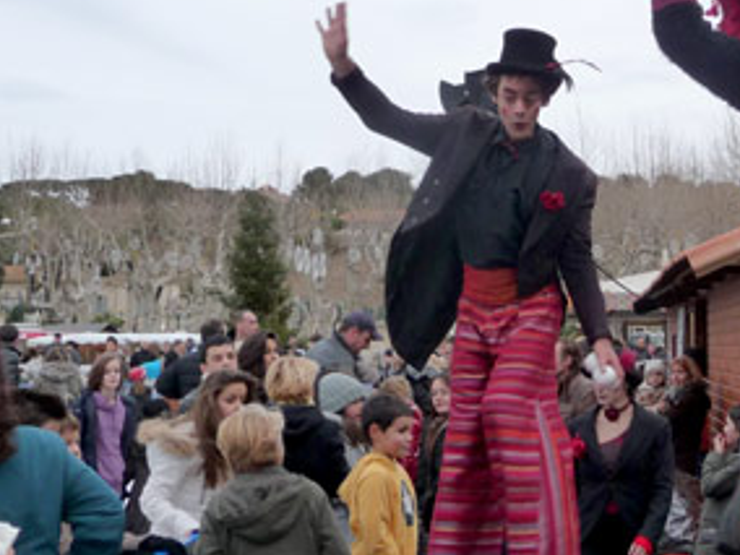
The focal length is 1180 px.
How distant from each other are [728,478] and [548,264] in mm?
3670

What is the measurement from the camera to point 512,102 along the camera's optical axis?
3.43 m

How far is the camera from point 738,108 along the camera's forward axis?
2461 millimetres

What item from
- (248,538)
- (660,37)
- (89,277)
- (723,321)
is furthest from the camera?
(89,277)

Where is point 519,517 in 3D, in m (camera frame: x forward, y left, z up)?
(3.20, -0.41, -0.65)

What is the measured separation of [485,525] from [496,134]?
115 centimetres

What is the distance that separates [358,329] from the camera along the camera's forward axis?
8.04 m

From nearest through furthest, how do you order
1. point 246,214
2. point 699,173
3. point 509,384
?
point 509,384
point 246,214
point 699,173

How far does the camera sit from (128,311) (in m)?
55.9

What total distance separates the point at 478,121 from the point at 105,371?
538 centimetres

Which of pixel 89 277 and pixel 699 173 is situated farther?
pixel 89 277

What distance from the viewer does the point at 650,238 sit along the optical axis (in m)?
39.4

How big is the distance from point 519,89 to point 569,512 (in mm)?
1213

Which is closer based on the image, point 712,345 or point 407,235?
point 407,235

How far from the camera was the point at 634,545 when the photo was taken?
5.41m

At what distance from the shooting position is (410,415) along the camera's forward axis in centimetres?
496

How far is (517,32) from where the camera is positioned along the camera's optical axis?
335 centimetres

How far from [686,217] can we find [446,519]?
36.7 metres

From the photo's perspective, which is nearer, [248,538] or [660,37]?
[660,37]

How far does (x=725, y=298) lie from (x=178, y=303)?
44.7 m

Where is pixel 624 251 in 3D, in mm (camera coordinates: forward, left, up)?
(40515, -8837, 901)

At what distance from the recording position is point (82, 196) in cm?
4762

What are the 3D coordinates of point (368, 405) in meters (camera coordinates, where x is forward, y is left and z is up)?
(5.07, 0.00, -0.54)
